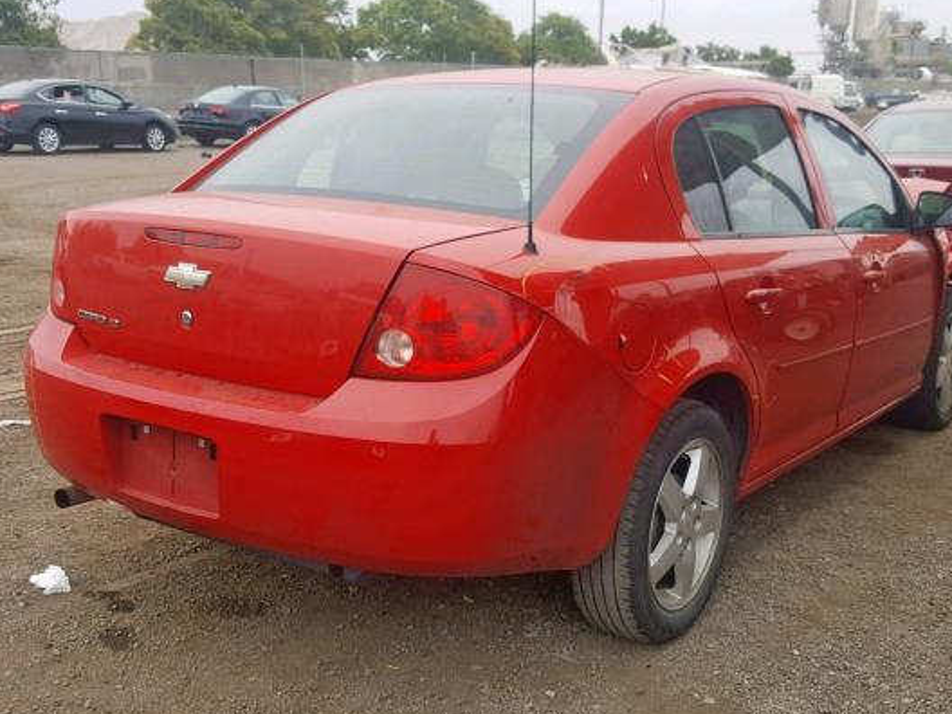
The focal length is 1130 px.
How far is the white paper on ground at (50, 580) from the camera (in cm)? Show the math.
Edge pixels: (29, 580), (69, 580)
Physical size ≈ 12.2 cm
Size in pixels = 69 − 29 = 40 px
Depth = focal length × physical size / size in pixels = 1130 × 12.2 / 40 = 344.6 cm
